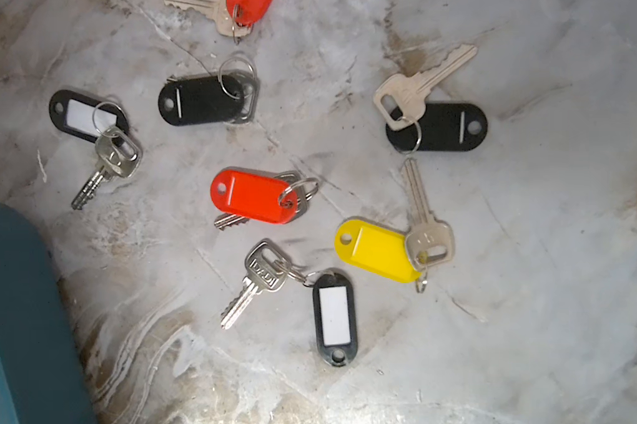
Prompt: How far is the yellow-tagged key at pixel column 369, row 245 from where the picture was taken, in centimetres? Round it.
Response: Approximately 22 cm.

